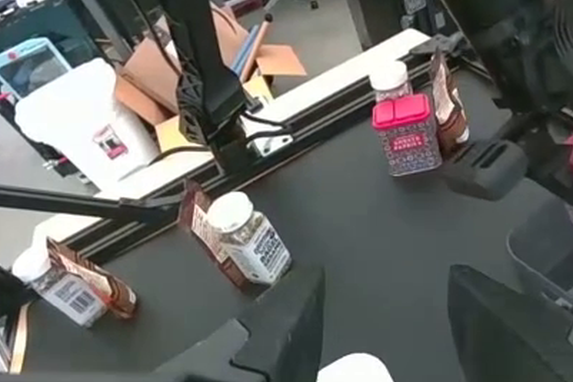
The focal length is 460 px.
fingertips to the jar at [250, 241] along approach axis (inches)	13
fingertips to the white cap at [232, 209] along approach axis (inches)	13
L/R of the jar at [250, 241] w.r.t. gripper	left
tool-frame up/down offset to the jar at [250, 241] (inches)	down: 6
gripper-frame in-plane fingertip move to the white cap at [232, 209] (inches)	left: 5; down: 5
